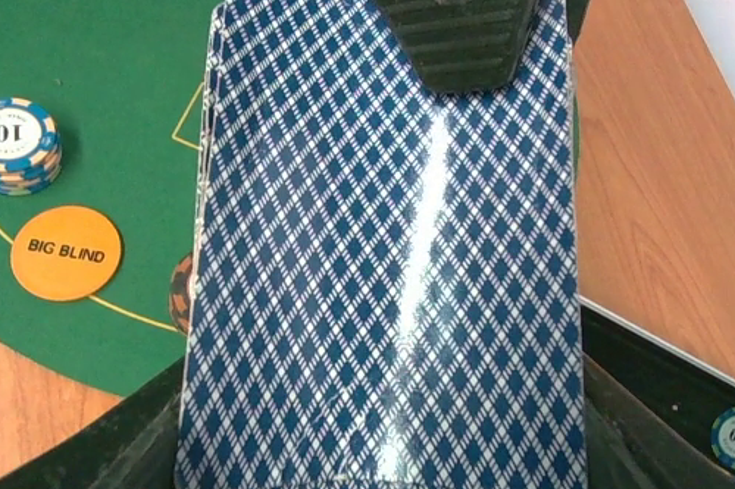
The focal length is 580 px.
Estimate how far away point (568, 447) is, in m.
0.07
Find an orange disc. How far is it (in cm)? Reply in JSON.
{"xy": [68, 250], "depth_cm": 28.6}
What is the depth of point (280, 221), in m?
0.08
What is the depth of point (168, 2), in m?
0.37
